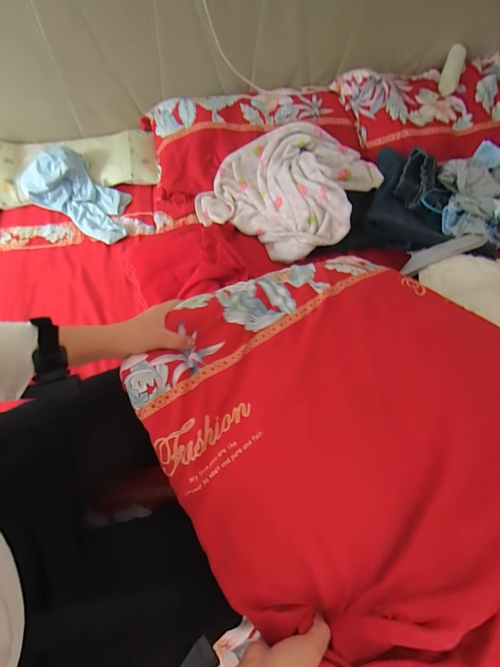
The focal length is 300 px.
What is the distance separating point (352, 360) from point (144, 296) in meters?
0.497

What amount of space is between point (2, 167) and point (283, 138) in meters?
0.822

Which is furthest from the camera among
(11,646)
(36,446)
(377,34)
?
(377,34)

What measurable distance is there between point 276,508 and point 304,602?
120 mm

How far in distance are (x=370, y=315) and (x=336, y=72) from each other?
819 mm

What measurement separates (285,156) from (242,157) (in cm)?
13.2

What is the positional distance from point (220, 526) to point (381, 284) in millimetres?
492

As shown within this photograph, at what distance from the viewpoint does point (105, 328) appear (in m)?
0.412

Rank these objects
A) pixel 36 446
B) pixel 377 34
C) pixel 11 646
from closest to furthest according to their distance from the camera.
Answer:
pixel 11 646
pixel 36 446
pixel 377 34

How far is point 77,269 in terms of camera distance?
0.840 meters

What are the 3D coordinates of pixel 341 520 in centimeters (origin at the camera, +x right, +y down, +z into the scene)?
(11.0, 22.2, 35.4)

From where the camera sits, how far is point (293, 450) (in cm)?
38.4

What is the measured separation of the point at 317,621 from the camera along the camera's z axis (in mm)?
362

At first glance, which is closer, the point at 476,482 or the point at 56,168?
the point at 476,482

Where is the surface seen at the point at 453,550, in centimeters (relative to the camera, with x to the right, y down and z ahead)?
(22.7, 24.2, 33.1)

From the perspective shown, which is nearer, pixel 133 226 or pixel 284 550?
pixel 284 550

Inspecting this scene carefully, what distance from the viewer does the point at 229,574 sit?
14.44 inches

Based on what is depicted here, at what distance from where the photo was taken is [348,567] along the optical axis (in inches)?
13.94

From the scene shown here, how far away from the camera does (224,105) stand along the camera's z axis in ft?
2.768

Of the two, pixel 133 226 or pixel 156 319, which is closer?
pixel 156 319

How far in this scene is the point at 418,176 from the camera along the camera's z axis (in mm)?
704

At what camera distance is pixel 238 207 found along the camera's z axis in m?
0.842

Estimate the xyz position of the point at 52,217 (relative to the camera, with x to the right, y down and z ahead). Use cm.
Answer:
(-57.9, -33.9, 87.3)
